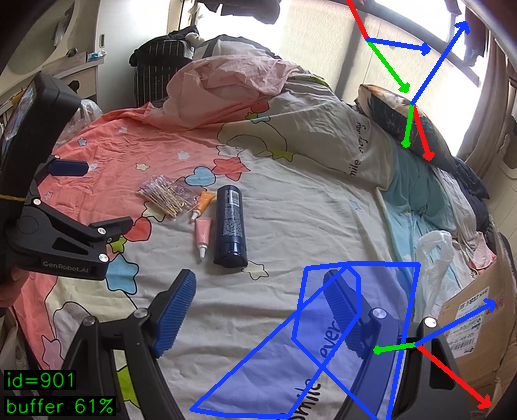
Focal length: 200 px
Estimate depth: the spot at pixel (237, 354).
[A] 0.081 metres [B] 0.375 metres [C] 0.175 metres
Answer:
C
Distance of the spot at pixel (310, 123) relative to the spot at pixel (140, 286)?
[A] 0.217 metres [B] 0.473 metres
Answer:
B
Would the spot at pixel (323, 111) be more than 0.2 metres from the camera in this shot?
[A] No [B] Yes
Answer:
B
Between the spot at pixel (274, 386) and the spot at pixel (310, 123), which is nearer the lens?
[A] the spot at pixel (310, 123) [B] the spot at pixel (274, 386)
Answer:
B
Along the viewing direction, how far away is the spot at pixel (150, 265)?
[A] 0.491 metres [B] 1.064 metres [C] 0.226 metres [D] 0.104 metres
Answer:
C
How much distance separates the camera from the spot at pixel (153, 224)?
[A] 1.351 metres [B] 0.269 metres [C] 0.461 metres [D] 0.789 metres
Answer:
B
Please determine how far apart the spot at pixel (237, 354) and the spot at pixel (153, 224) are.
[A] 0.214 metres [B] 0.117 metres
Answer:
A
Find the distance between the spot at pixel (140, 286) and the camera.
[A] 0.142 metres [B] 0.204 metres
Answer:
B
